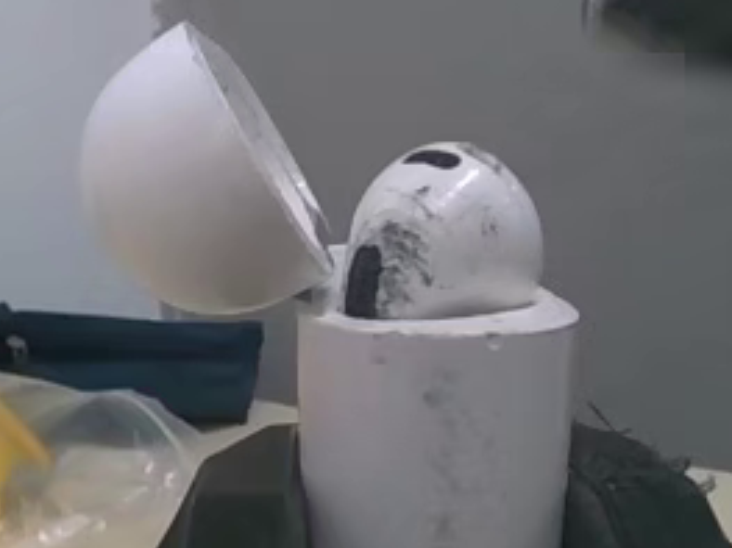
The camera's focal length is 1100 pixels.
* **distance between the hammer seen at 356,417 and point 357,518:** Not in this picture.
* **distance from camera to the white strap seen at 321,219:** Not in frame.
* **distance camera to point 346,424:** 78 millimeters.
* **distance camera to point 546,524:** 80 millimeters.
